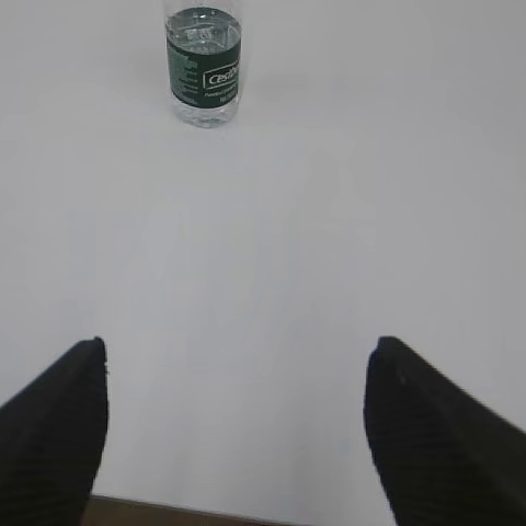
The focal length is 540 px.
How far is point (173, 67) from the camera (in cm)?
43.0
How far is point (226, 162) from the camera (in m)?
0.453
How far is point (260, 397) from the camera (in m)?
0.347
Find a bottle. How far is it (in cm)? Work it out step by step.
Pixel: (204, 65)
Edges: (168, 64), (240, 64)
Span in pixels = 240 - 168 = 72 px
True span ~ 5.8 cm
Distance = focal length * true span / span in pixels = 540 * 5.8 / 72 = 43.5 cm
